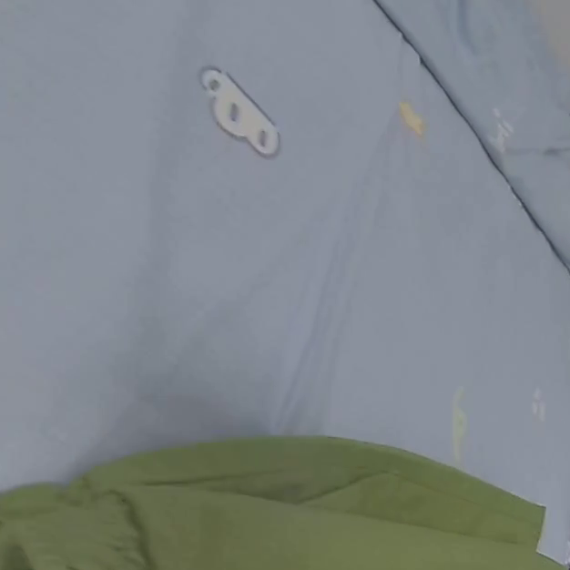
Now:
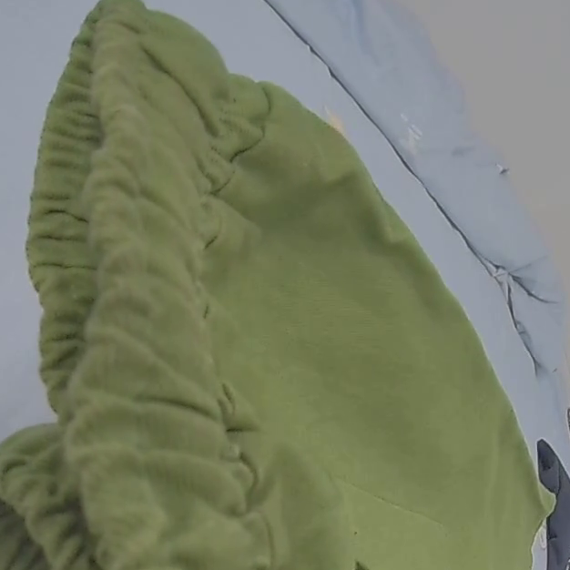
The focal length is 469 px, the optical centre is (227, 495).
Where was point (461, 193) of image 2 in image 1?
[549, 195]
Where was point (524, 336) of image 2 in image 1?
out of view
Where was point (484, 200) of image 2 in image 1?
out of view
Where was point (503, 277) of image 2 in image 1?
out of view
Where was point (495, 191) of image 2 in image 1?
out of view
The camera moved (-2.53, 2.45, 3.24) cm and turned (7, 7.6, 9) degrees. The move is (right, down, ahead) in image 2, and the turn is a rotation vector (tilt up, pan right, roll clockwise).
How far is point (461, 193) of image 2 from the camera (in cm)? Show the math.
Match in image 1: (549, 195)
Lens distortion: too large to triangulate
Depth by eye ≈ 48.0 cm
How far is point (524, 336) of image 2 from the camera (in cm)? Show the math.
Match in image 1: out of view, so can't triangulate
Depth by eye ≈ 72.1 cm
